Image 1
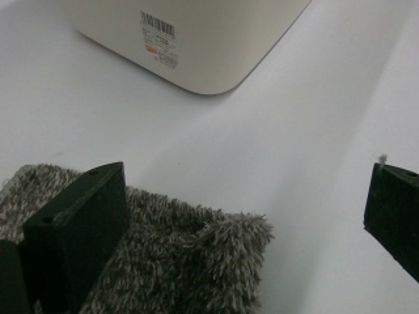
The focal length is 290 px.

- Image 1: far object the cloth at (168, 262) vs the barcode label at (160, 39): The barcode label.
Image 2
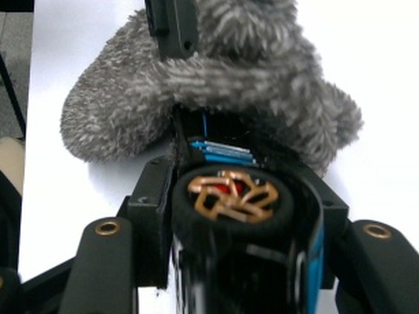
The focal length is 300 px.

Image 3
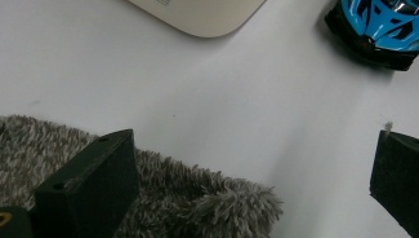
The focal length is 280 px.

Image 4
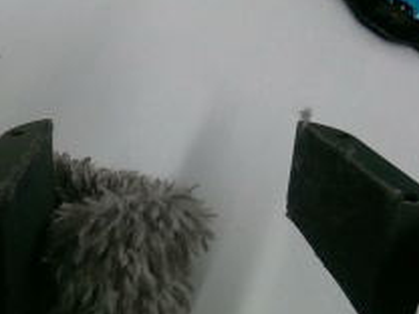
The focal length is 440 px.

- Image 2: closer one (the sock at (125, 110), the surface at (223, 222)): The surface at (223, 222).
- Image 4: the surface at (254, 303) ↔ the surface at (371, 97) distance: 3.6in.
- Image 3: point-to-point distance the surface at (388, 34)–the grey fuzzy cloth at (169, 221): 7.0in.
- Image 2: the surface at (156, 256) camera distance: 2.9in.
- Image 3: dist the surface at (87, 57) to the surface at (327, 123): 6.4in.
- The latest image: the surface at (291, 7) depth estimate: 7.0in.
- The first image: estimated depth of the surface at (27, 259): 2.5in.
